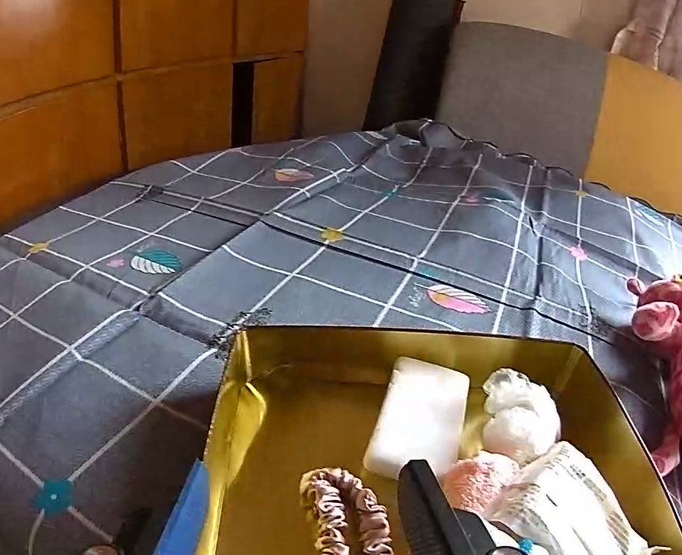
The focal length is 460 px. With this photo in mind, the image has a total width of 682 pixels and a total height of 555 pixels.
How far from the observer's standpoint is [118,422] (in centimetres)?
28.0

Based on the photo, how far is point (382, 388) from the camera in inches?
13.28

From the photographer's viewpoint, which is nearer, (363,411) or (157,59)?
(363,411)

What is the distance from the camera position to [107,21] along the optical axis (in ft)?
2.20

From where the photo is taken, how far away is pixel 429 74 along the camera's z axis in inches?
42.98

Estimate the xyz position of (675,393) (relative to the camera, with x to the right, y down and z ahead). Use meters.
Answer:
(0.302, 0.088, 0.319)

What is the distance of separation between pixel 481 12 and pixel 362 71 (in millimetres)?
416

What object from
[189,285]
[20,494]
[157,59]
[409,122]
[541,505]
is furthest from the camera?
[409,122]

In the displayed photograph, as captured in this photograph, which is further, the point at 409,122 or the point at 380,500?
the point at 409,122

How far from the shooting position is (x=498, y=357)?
0.34m

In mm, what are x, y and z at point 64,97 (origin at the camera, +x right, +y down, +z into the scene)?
(-466, -336, 651)

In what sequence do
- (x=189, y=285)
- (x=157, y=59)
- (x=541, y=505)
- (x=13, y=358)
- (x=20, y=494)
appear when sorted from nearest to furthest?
(x=541, y=505), (x=20, y=494), (x=13, y=358), (x=189, y=285), (x=157, y=59)

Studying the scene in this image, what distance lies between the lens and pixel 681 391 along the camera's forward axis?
309 millimetres

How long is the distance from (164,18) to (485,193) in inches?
28.25

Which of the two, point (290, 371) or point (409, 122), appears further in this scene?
point (409, 122)

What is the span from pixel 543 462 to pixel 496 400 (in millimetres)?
63

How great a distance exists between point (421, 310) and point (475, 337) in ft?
0.37

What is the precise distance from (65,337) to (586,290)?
57.2cm

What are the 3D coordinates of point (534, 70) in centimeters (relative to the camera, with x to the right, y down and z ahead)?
(45.3, -49.5, 92.5)

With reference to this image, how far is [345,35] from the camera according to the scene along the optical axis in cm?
129.2

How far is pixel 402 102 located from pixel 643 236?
2.241 feet

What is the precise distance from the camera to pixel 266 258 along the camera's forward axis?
1.605 feet

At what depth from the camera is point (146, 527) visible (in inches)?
3.11
